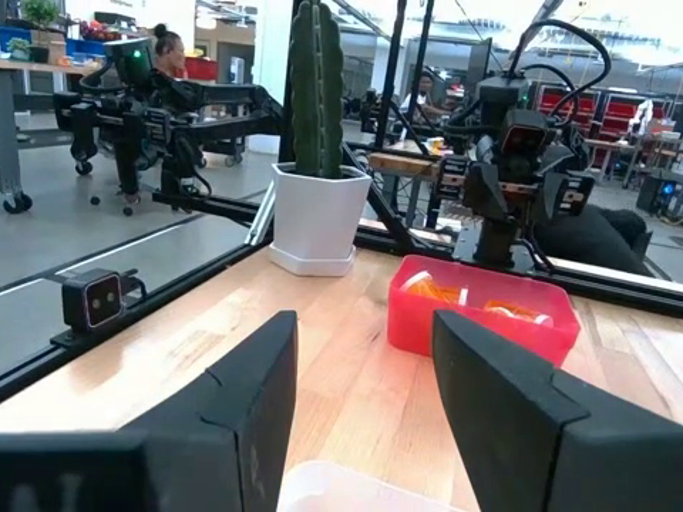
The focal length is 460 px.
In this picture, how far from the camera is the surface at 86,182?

410.6 cm

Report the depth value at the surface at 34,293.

215.3 cm

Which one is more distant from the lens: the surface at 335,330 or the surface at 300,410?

the surface at 335,330

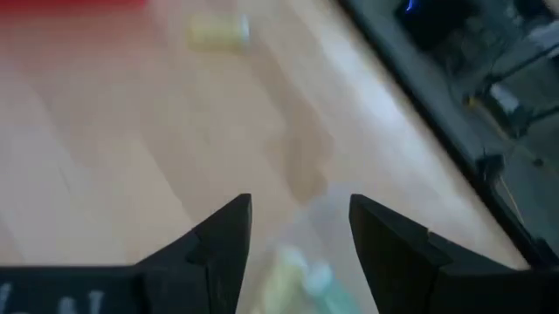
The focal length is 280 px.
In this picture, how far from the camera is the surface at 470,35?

274.5 cm

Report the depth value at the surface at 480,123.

244.2 cm

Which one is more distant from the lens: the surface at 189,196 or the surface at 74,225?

the surface at 189,196

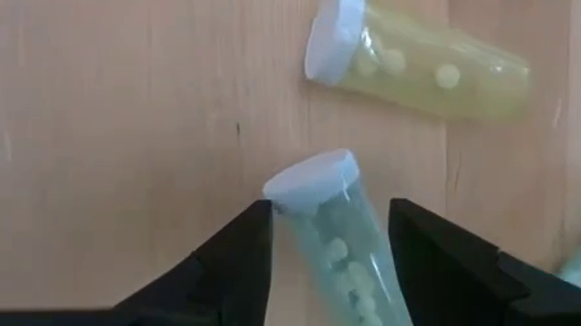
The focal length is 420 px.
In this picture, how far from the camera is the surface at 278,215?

12.3 cm

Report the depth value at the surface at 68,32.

11.0 cm

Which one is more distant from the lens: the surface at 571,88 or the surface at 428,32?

the surface at 571,88

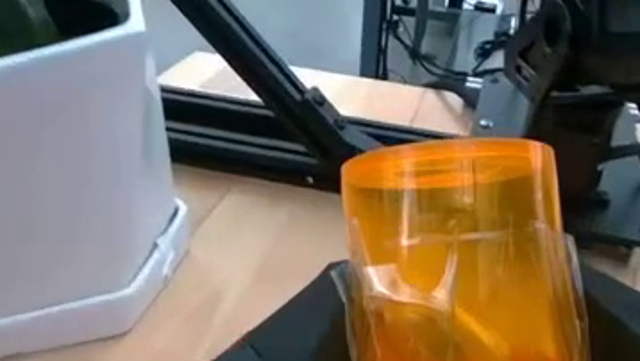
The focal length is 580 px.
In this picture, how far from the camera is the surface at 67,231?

25.2 cm

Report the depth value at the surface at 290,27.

274.6 cm

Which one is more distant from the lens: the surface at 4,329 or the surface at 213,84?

the surface at 213,84

